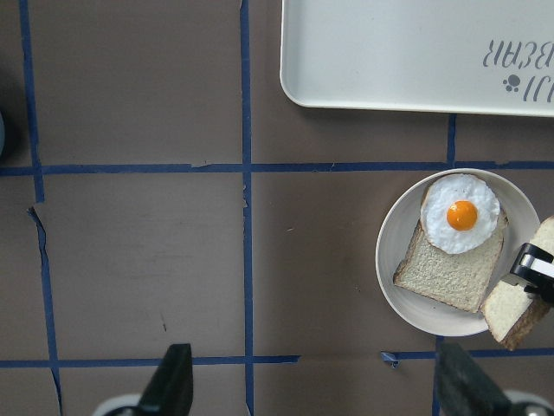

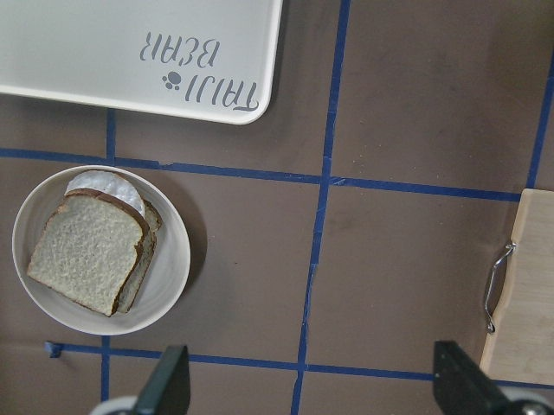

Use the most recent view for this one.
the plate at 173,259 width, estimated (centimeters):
20.0
